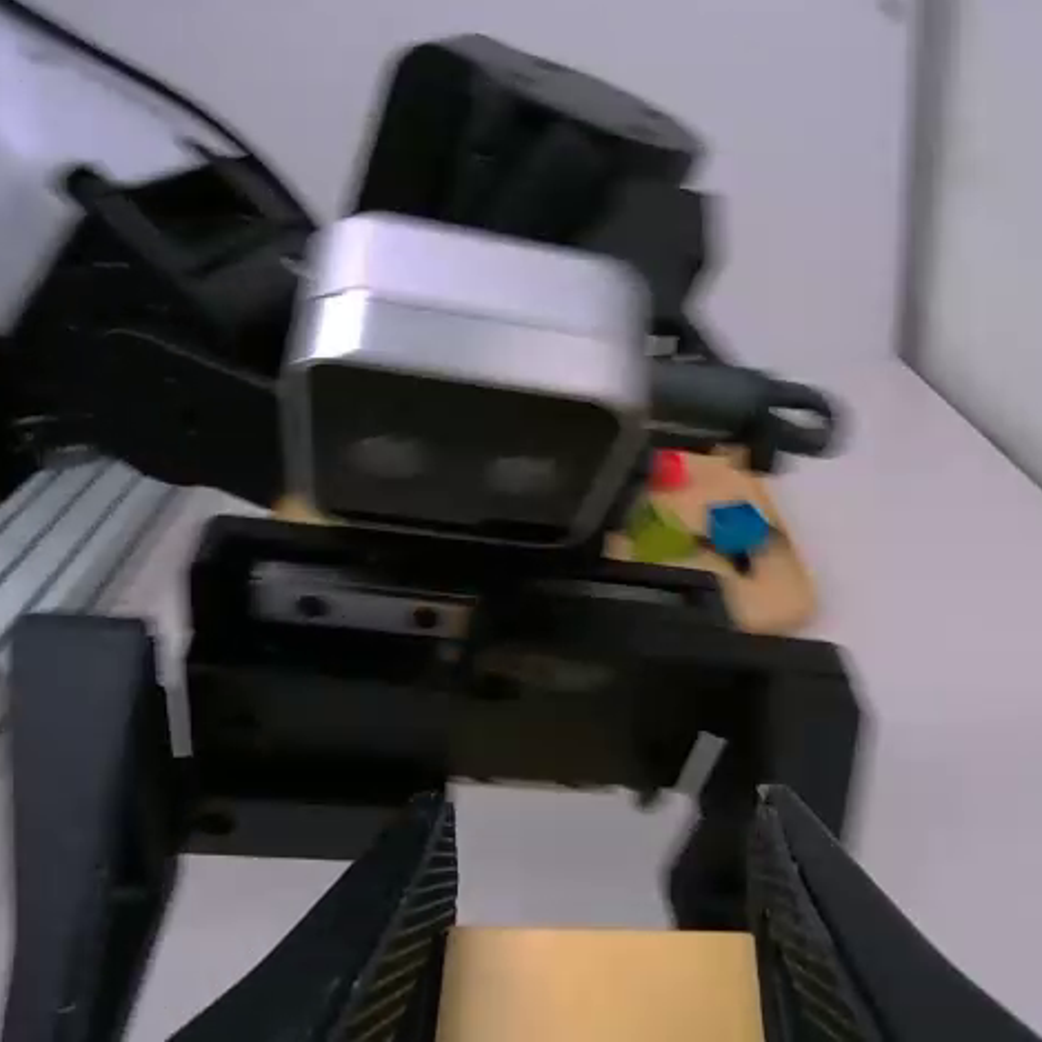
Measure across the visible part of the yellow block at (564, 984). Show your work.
Physical span ~ 3.1 cm
Opposite edges: (443, 984), (758, 984)
Span in pixels = 758 - 443 = 315 px
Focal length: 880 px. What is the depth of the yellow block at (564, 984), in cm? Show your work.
Depth = focal length * physical span / span in pixels = 880 * 3.1 / 315 = 8.7 cm
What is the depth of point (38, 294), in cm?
19.5
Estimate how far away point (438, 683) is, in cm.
15.9
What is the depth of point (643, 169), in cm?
17.6
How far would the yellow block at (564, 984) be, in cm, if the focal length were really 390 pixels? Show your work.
Depth = focal length * physical span / span in pixels = 390 * 3.1 / 315 = 3.8 cm
